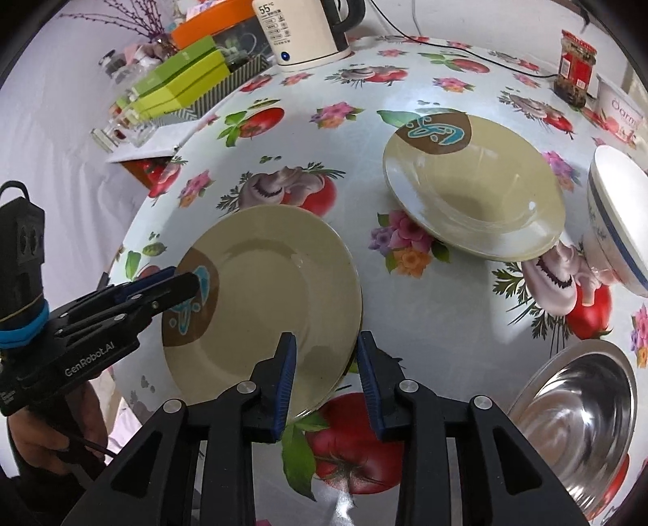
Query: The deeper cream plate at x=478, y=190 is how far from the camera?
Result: About 15.2 centimetres.
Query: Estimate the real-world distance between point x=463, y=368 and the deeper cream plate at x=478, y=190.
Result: About 12.6 centimetres.
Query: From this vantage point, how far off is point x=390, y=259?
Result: About 15.7 centimetres.
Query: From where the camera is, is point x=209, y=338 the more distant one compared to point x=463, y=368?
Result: Yes.
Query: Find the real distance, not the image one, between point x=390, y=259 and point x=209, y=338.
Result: About 13.0 centimetres.
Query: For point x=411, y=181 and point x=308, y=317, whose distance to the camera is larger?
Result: Point x=411, y=181.
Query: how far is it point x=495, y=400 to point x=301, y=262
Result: About 14.4 centimetres.
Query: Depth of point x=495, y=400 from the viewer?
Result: About 10.5 centimetres.
